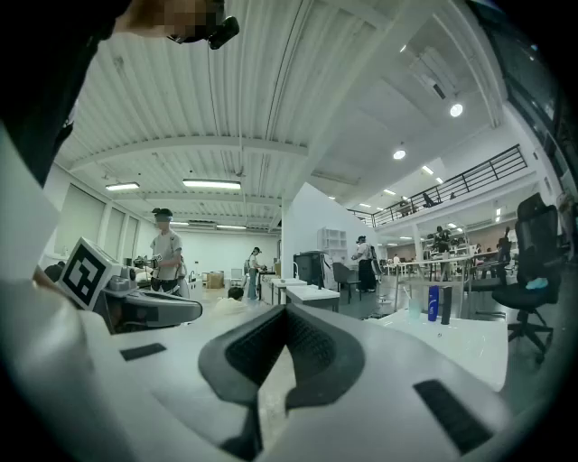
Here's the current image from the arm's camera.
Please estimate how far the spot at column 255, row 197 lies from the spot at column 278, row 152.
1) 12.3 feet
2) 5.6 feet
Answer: 2
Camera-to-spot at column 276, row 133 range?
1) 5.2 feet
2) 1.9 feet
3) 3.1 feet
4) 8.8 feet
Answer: 1
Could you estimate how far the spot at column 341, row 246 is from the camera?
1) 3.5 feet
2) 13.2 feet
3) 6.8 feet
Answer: 2
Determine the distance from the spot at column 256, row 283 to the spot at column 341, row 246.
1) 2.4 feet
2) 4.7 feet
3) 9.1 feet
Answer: 3
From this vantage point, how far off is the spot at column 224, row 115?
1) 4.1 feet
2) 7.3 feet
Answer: 1
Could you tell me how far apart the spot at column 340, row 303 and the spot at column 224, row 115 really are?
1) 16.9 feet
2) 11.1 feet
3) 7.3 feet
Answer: 2
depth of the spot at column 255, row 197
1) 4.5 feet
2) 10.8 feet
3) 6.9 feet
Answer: 2
